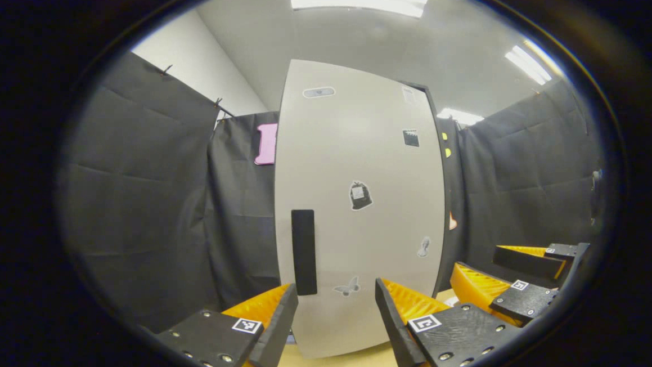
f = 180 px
1. What's the range from the camera to the surface at (247, 274)?
approx. 84.6 cm
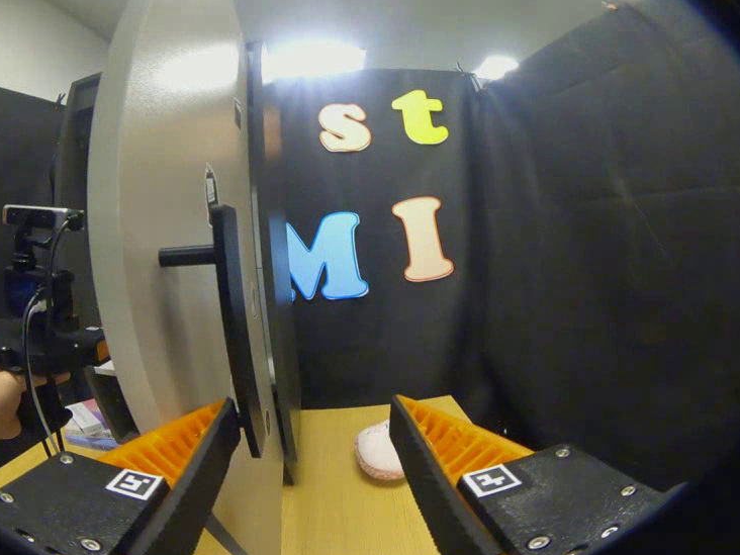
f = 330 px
2. What's the range from the camera to the cabinet door at (169, 219)?
approx. 13.3 cm
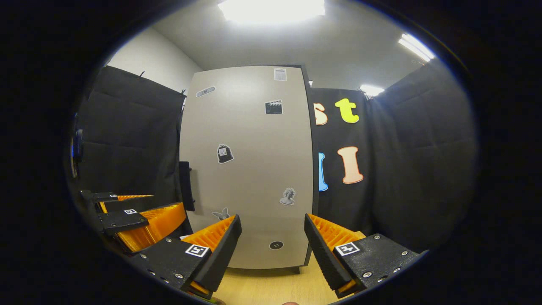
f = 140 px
3. What's the range from the camera to the surface at (384, 156)?
approx. 71.9 cm
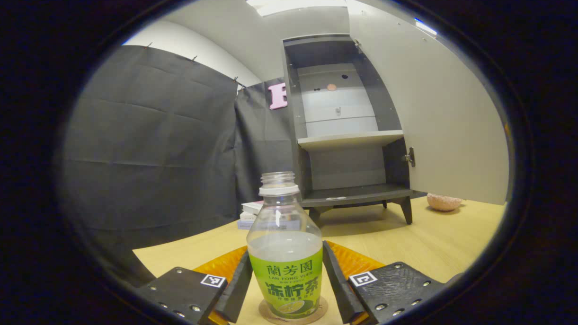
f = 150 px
4. What's the range from the camera to the uncapped bottle at (286, 258)?
approx. 9.3 cm
